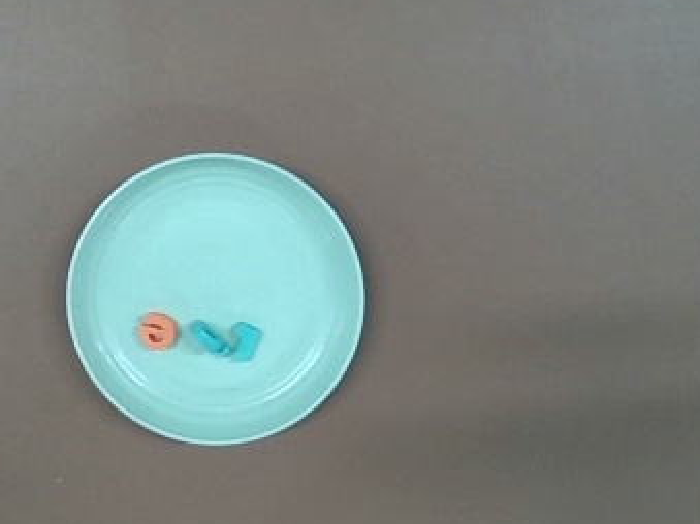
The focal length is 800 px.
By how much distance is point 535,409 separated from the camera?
58.6cm

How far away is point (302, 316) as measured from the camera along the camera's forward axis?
55.2 cm

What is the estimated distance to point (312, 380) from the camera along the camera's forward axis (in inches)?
21.61

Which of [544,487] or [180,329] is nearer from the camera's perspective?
[180,329]

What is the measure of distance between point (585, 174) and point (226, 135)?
0.800 feet

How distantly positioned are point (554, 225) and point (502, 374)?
10.9cm

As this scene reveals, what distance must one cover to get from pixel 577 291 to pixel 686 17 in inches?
7.56

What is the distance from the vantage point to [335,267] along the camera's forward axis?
54.0 centimetres

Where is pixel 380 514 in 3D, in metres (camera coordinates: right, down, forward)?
(0.022, 0.185, 0.584)

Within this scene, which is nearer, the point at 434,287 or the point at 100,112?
the point at 100,112

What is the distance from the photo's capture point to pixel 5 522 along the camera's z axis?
55.3 cm

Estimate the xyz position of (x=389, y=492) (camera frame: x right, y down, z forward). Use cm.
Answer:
(2.7, 16.7, 58.2)

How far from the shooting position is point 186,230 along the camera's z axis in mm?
535

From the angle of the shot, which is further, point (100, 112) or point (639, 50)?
point (639, 50)

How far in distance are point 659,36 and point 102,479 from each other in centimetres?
48.8

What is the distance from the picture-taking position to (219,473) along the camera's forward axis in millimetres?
566

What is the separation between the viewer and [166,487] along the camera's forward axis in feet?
1.848

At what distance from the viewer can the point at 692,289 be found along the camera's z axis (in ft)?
1.926

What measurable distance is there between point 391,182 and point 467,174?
0.169 feet

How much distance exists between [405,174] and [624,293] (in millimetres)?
174

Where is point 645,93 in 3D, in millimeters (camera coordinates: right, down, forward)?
(193, -111, 565)
